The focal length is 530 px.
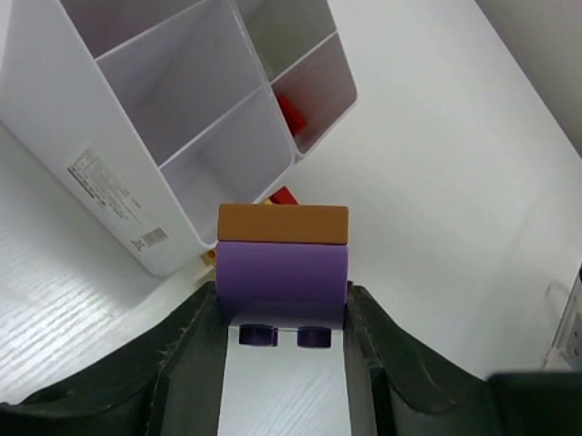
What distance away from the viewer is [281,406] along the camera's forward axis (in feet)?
1.13

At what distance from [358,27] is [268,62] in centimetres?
17.6

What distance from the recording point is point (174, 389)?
0.286 ft

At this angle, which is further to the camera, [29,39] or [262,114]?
[262,114]

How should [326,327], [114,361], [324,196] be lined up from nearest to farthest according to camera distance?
[114,361] → [326,327] → [324,196]

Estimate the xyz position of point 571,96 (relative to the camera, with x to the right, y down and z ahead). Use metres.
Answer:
(0.420, -0.182, 0.777)

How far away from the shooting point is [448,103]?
0.60m

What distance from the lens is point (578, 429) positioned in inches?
1.21

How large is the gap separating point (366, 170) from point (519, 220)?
0.23 m

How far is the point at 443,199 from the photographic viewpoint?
529mm

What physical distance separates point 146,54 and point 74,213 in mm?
104

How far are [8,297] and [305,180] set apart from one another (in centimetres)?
23.1

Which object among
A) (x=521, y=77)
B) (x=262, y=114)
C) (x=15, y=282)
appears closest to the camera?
(x=15, y=282)

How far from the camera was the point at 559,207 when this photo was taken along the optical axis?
0.67m

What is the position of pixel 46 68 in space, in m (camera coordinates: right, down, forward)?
(-0.113, -0.069, 0.250)

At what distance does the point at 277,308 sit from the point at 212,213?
24.3 cm

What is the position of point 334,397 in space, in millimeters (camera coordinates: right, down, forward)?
(31, 127, 370)

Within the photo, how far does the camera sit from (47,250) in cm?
30.0

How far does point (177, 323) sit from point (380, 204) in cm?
37.4

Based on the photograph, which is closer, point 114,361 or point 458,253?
point 114,361

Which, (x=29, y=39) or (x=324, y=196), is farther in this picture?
(x=324, y=196)

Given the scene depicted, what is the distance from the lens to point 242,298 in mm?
129

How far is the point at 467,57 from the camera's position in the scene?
2.184 feet
